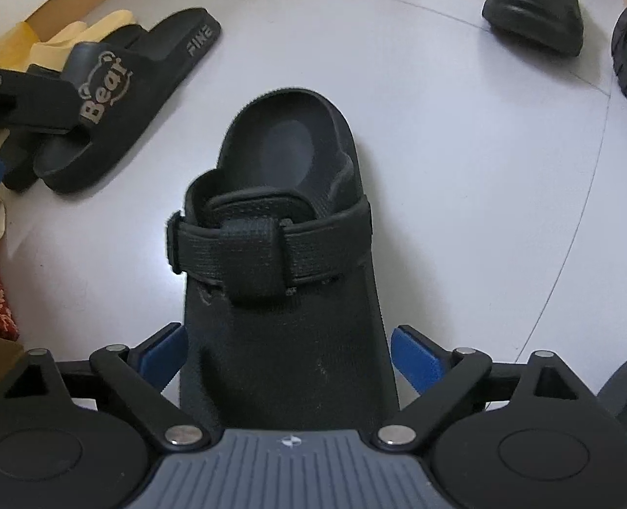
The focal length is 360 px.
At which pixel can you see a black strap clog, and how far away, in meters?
(287, 265), 0.128 meters

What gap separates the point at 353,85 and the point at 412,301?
0.656 ft

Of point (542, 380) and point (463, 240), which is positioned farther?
point (463, 240)

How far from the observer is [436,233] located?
23.5 centimetres

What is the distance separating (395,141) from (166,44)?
0.925 ft

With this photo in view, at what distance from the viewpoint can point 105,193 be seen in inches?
11.91

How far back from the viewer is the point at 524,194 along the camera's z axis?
0.768 ft

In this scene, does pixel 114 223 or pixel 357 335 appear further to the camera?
pixel 114 223

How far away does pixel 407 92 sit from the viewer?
28.7cm

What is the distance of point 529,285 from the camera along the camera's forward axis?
0.689 feet

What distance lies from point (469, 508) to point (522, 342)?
194mm

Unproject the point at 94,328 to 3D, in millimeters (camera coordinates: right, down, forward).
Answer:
(-177, 62, 251)

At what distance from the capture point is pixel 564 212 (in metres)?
0.223

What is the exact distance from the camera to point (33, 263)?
0.945 ft

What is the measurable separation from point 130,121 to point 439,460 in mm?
365

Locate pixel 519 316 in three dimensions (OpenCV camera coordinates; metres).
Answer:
(0.134, 0.041, 0.204)

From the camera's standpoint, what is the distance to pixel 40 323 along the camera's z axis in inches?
10.28

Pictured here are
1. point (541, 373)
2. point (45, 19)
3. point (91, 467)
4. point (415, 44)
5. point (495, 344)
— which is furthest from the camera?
point (45, 19)
